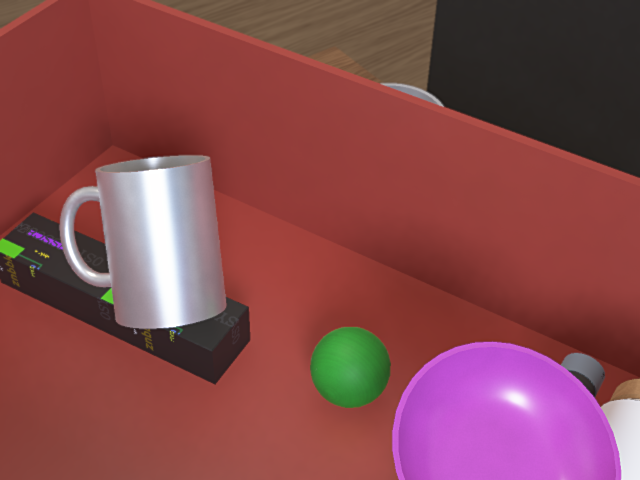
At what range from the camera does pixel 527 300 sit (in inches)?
28.78

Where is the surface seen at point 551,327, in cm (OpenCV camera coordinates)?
(17.5, 6.6, 73.5)

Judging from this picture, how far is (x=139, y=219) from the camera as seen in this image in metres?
0.622

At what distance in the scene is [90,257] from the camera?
2.426 ft

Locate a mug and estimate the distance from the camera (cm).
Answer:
[154,240], 62.5 cm

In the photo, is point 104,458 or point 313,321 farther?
point 313,321

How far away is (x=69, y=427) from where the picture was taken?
67.6 cm

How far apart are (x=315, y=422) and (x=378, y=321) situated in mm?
106

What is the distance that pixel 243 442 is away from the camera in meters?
0.670

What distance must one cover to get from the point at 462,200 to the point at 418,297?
102 millimetres

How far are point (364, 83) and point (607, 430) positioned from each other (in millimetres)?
303

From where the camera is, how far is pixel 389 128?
0.701m

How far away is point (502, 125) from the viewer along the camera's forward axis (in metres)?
1.102

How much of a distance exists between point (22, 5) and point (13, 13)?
1.69 inches

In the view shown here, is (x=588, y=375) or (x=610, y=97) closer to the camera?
(x=588, y=375)

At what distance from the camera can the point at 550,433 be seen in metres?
0.529

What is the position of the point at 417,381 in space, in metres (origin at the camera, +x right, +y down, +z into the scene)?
(0.051, 0.074, 0.504)

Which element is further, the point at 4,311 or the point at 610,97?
the point at 610,97
